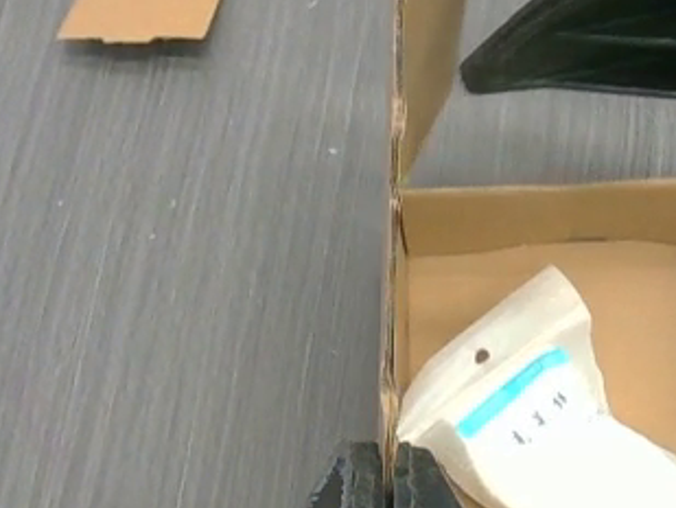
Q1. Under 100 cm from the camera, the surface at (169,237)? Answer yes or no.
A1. yes

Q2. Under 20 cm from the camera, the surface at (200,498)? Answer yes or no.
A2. no

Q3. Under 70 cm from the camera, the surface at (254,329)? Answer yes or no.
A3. yes

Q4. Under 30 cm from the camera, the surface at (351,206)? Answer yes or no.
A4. no

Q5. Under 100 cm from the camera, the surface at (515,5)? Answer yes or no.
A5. yes

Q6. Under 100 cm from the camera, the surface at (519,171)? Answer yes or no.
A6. yes

